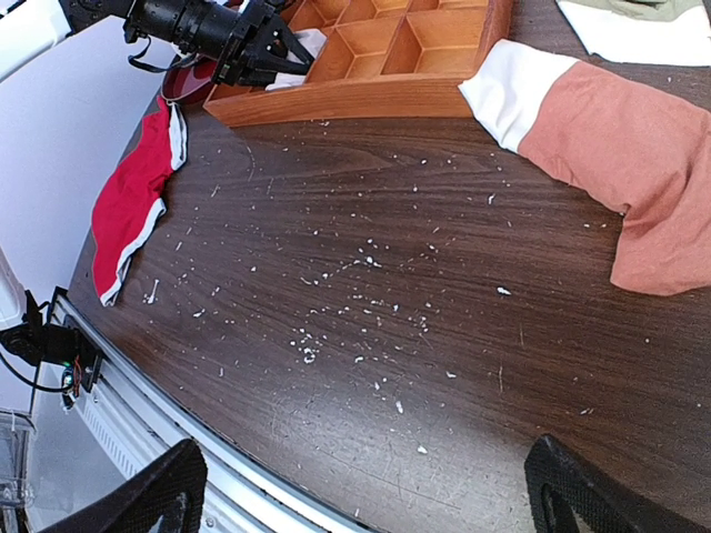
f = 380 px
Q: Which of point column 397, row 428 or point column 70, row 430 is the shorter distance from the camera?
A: Point column 397, row 428
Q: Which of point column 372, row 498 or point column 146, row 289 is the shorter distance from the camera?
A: Point column 372, row 498
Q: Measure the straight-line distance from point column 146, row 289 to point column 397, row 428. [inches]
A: About 14.4 inches
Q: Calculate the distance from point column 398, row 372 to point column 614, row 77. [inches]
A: About 10.6 inches
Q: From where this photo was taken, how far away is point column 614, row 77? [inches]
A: About 8.4 inches
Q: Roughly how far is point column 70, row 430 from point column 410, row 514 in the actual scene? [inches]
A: About 21.7 inches
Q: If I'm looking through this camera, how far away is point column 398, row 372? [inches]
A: About 9.7 inches
